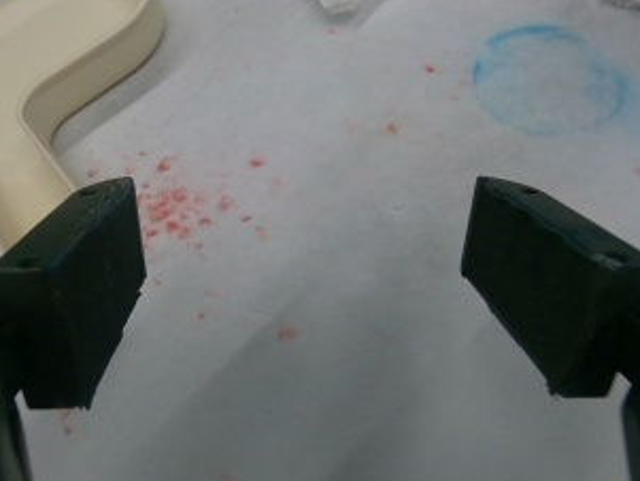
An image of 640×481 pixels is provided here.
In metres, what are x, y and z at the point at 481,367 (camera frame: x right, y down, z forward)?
(0.039, 0.031, 0.117)

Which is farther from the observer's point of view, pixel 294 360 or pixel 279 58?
pixel 279 58

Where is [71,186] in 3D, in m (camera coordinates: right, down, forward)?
(-0.067, -0.015, 0.118)

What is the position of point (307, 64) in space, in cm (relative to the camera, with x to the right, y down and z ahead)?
(-0.5, -6.5, 17.0)

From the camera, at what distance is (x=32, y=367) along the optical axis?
0.072 m

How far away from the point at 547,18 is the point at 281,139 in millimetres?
105

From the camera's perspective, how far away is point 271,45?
0.177m

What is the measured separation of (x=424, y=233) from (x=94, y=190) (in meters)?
0.088

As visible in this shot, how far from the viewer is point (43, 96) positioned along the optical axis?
0.501 feet

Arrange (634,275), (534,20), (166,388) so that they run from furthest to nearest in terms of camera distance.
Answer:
(534,20), (166,388), (634,275)

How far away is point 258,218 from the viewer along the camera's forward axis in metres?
0.141

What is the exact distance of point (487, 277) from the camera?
0.094 meters

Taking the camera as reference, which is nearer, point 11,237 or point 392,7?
point 11,237

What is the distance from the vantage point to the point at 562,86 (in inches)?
6.08

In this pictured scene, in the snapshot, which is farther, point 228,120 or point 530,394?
point 228,120

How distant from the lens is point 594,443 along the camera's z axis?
108 millimetres

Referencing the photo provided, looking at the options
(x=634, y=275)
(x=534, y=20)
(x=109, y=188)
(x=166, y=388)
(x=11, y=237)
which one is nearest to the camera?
(x=634, y=275)

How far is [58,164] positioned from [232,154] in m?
0.054

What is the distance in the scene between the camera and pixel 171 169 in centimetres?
15.3

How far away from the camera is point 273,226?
0.458ft

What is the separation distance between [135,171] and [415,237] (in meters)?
0.096

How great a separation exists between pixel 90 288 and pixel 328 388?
0.064m

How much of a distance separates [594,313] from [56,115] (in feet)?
0.569
